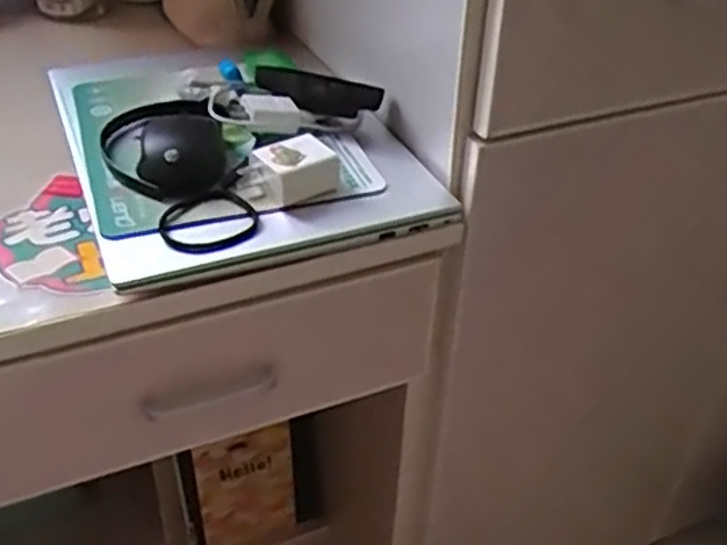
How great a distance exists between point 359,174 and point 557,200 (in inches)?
7.36

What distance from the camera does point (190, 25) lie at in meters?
0.886

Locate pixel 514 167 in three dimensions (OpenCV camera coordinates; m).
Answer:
(0.120, -0.083, 0.633)

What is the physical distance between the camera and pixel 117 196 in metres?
0.565

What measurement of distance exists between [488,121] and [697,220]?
1.027 feet

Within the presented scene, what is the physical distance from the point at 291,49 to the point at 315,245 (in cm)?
30.4

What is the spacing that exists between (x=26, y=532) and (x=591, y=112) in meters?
0.913

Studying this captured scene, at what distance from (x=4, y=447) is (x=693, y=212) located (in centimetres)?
61.7

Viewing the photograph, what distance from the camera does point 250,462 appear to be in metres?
1.002

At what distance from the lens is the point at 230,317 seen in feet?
1.825

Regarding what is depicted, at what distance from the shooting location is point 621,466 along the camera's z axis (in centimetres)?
92.1

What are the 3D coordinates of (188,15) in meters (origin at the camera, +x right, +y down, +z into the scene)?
(-0.196, -0.287, 0.879)

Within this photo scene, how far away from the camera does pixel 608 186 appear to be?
2.271 feet

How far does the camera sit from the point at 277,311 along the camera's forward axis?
0.575 m

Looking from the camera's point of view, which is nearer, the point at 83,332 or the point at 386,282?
the point at 83,332

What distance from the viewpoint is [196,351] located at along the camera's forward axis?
0.559 metres

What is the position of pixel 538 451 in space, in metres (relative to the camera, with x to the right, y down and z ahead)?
(0.182, 0.186, 0.829)

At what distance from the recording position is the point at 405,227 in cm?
57.2

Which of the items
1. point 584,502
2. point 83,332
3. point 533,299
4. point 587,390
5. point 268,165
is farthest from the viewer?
point 584,502

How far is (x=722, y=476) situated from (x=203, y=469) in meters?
0.676

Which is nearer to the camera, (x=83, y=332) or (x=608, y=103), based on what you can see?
(x=83, y=332)

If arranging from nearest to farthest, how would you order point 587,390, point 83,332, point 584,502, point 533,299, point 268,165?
point 83,332 → point 268,165 → point 533,299 → point 587,390 → point 584,502

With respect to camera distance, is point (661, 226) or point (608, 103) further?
point (661, 226)
